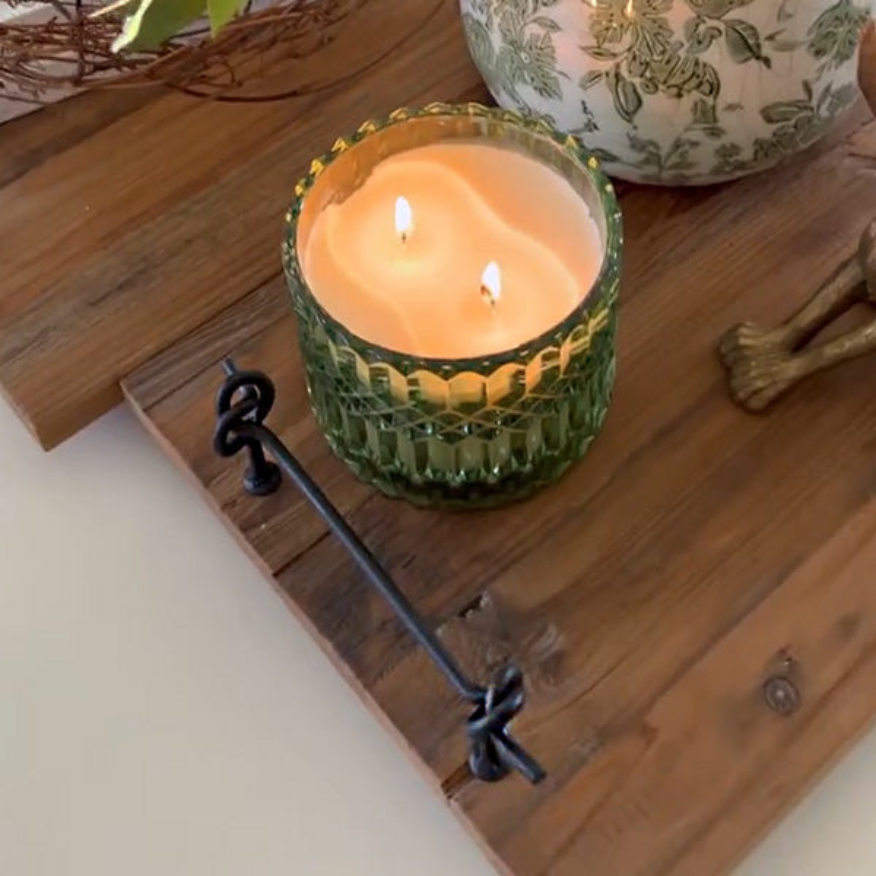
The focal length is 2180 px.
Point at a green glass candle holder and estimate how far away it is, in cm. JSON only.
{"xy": [473, 396], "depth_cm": 65.2}
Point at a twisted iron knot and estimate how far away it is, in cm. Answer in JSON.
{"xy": [246, 424], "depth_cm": 68.1}
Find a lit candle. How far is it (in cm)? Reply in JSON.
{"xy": [456, 302], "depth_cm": 67.8}
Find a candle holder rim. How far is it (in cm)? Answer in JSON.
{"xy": [492, 356], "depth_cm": 63.5}
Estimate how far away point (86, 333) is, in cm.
74.7
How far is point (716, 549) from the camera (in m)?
0.696
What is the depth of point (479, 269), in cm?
68.7
